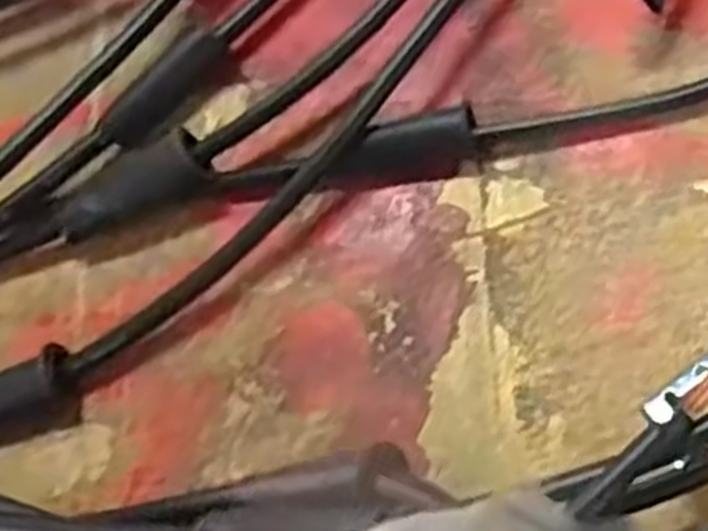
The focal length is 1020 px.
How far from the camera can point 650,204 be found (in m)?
0.40

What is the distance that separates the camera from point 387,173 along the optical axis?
0.43 metres

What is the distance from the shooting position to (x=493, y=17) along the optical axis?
450 millimetres

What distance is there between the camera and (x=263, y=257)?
439mm

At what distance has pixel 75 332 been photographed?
17.90 inches

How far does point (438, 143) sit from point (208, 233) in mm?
102

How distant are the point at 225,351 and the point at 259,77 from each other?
0.13 metres

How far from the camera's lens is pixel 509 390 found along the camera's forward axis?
1.285 ft

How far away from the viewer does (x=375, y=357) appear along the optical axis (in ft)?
1.35

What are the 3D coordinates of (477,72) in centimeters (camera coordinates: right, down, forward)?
(5.4, -8.4, 44.1)

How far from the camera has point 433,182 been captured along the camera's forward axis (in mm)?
430

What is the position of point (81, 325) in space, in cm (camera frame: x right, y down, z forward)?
(-10.2, 2.1, 45.5)

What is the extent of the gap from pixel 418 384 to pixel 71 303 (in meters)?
0.15

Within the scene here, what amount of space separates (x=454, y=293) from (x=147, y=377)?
0.12 m

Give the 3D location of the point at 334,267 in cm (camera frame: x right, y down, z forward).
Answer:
(-0.5, 0.0, 43.2)

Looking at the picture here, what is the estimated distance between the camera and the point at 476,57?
0.45 metres
